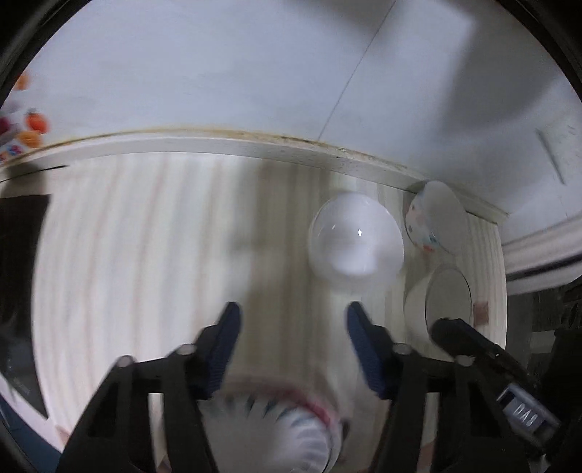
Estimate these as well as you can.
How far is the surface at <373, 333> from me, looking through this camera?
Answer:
It's 3.5 in away.
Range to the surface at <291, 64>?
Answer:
Roughly 6.0 in from the viewpoint.
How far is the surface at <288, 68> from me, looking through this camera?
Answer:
The depth is 6.2 in.
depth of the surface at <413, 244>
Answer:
Somewhere near 12.5 in.
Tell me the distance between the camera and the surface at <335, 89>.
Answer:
The surface at <335, 89> sits about 7.1 in away.
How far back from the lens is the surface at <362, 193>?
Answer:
Its depth is about 12.4 in.
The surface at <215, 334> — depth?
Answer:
Approximately 3.3 in.
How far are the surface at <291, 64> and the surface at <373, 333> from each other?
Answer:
8.5 in
